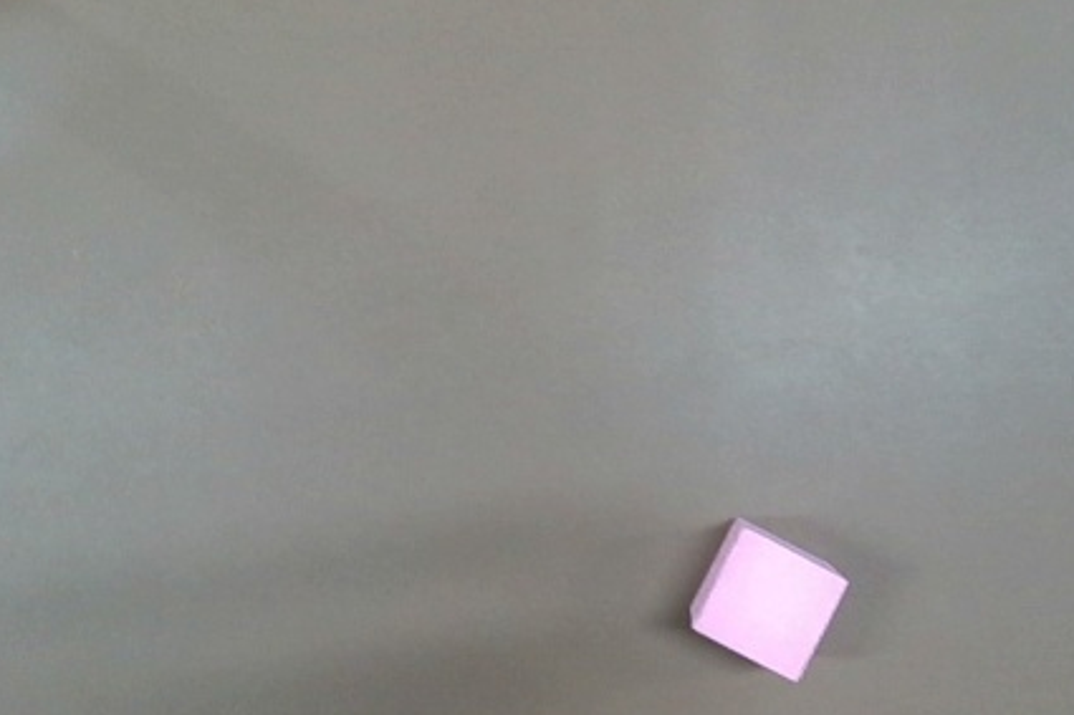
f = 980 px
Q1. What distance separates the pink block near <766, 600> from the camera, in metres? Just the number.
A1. 0.511

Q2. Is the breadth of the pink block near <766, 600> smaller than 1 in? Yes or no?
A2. no

